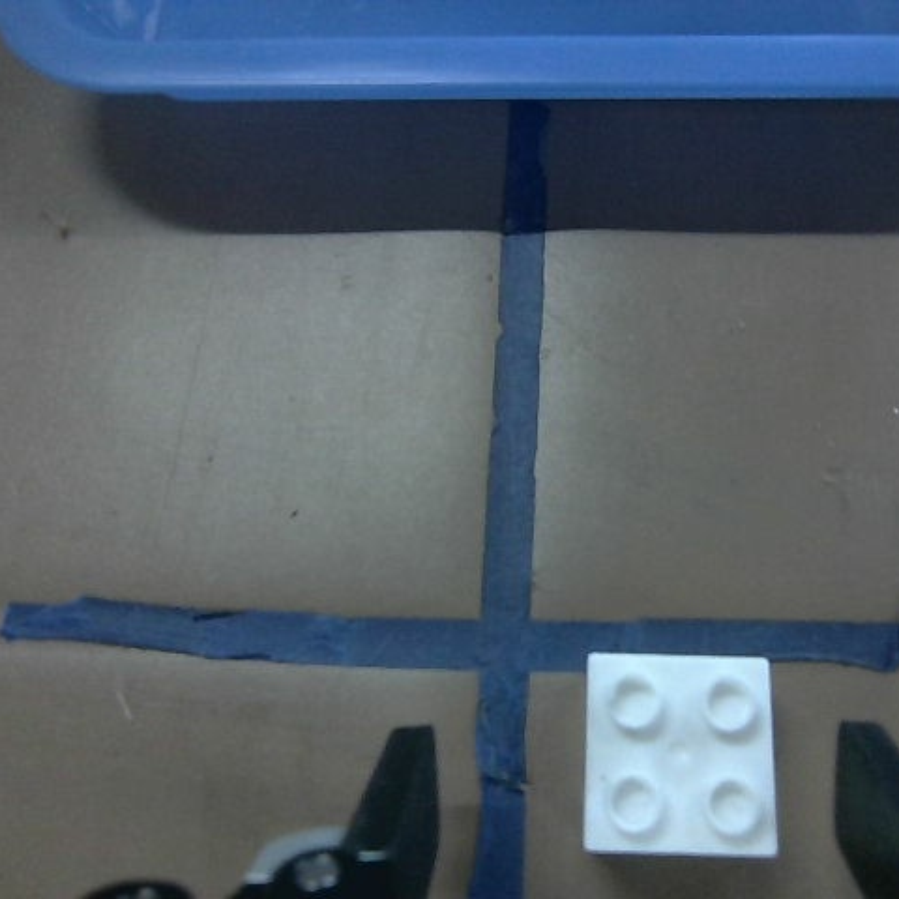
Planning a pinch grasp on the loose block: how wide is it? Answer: 3.2 cm
